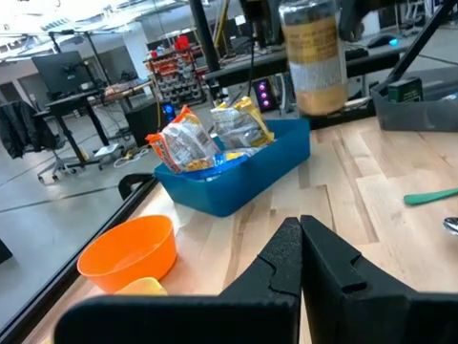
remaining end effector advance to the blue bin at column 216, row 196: 324 mm.
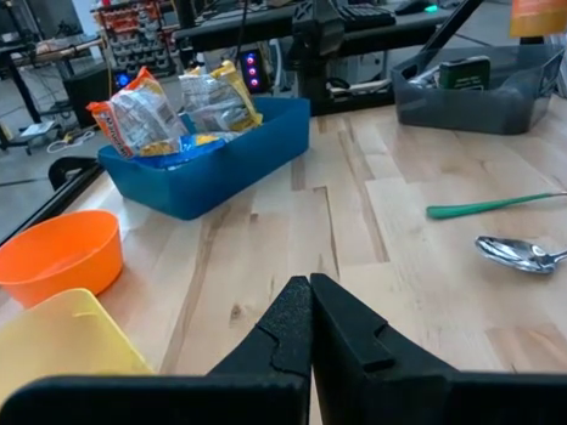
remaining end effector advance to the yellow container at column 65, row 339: 122 mm.
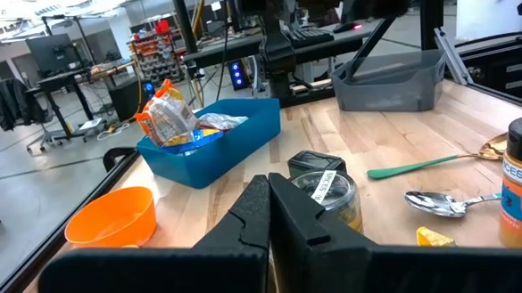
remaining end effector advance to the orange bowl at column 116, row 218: 271 mm.
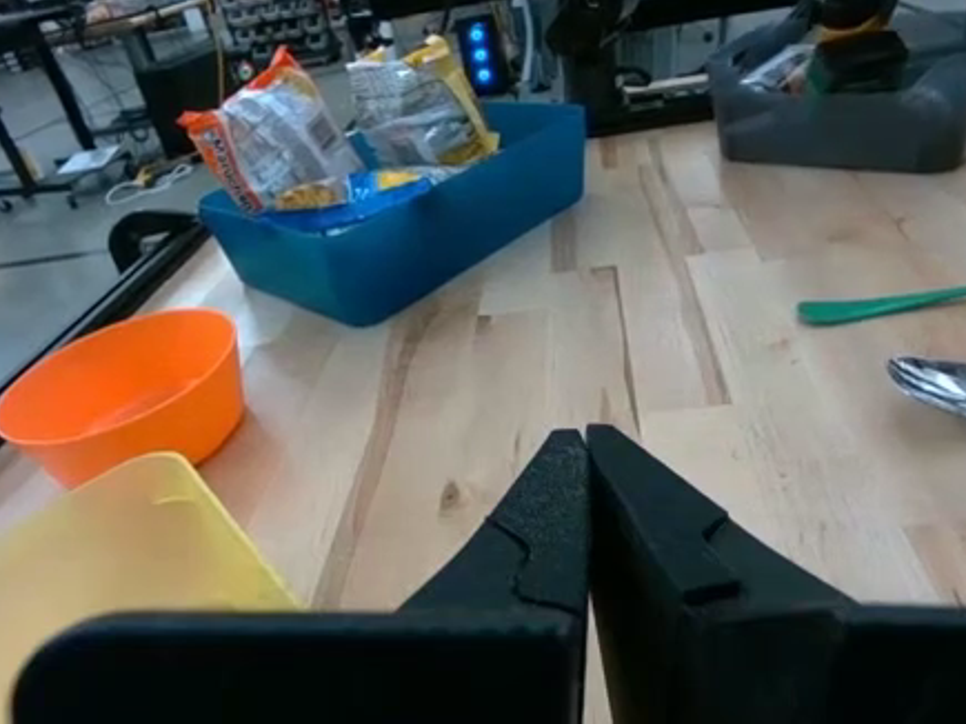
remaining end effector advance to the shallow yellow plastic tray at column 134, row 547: 121 mm.
